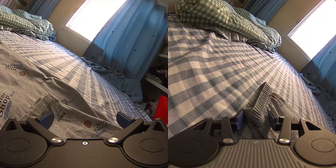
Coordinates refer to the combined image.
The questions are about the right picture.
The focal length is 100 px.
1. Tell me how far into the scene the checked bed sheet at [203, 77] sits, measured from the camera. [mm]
Roughly 156mm from the viewpoint.
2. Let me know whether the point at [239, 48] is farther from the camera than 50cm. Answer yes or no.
no
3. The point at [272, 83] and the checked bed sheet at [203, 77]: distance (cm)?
approx 24.8cm
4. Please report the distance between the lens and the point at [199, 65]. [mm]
About 163mm from the camera.
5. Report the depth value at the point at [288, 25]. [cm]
About 110.5cm.
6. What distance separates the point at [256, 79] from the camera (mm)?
It's 289mm away.
